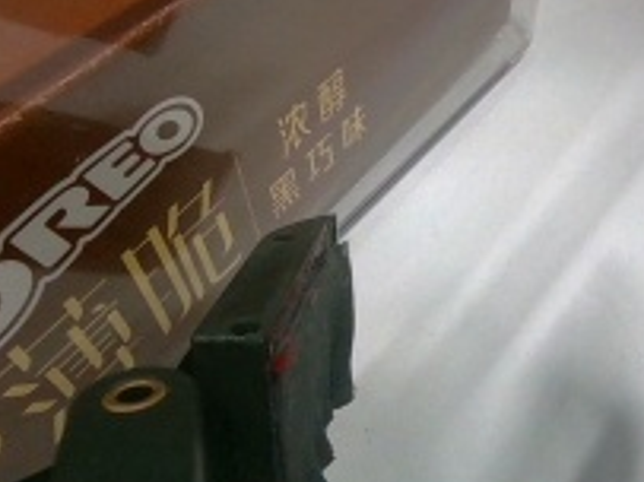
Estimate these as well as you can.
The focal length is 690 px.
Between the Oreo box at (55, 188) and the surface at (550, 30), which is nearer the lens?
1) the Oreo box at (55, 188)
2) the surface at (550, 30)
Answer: 1
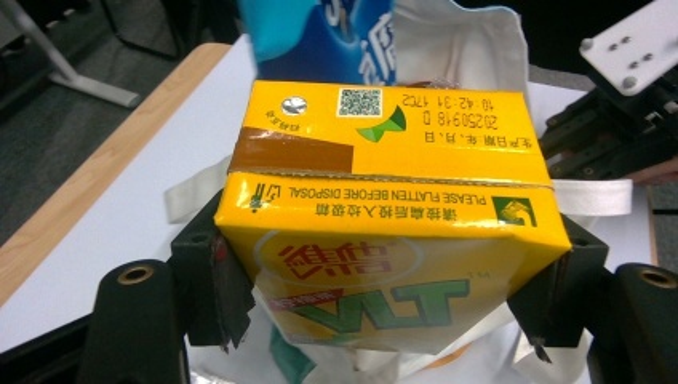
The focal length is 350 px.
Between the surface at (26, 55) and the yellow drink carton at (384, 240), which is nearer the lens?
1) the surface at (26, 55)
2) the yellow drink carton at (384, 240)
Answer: 2
